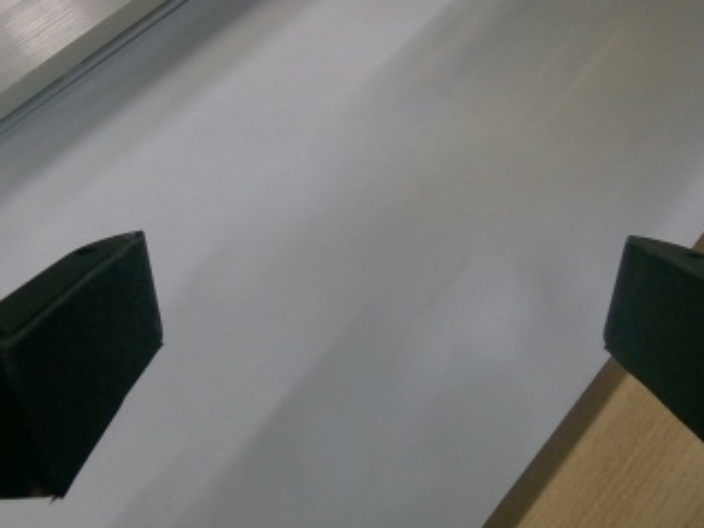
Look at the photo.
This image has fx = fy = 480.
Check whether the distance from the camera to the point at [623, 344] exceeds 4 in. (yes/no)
No
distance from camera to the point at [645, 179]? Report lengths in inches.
5.7 in
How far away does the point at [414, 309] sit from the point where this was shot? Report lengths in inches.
5.4 in
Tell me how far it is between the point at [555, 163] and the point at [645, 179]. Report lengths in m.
0.026 m
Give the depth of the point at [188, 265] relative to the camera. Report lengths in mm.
161 mm
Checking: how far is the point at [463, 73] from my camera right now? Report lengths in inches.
7.2 in
